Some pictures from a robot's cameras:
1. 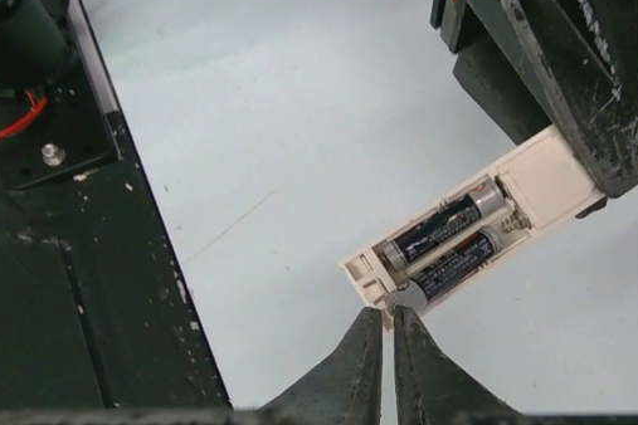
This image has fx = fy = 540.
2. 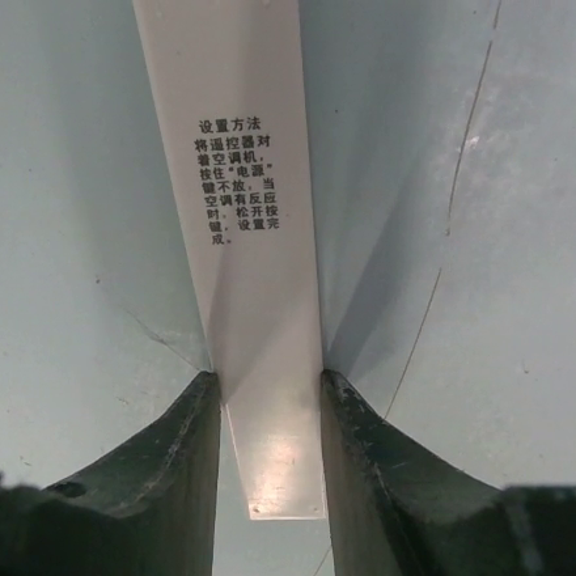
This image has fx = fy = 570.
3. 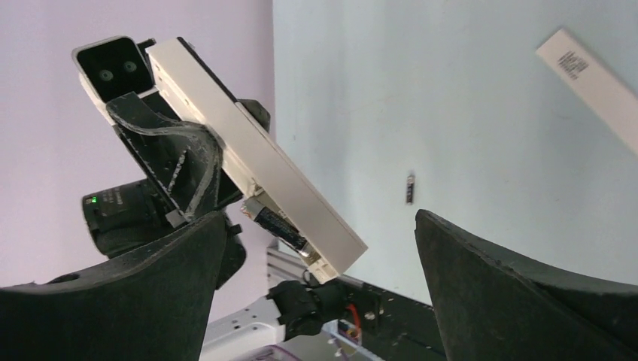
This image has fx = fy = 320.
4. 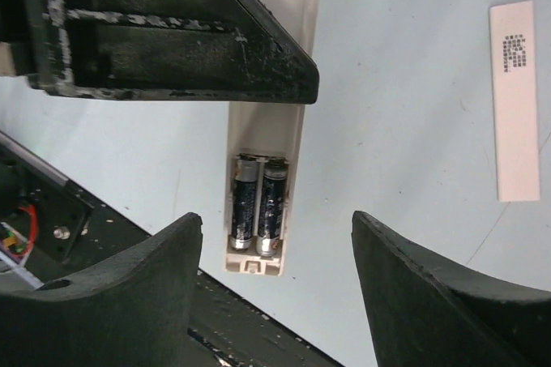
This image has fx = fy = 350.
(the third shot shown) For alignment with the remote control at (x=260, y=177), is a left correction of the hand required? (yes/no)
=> yes
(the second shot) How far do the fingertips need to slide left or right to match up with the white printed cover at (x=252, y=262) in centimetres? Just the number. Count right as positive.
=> -0.4
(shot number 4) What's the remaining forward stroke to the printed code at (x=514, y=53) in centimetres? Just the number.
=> 16.3
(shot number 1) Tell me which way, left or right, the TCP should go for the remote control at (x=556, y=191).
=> right
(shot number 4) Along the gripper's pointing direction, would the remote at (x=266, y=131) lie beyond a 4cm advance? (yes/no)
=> no
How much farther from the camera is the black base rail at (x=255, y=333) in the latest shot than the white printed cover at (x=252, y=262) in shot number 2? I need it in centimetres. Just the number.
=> 20.3
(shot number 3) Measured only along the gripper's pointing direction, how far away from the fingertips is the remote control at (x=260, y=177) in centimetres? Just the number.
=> 1.9
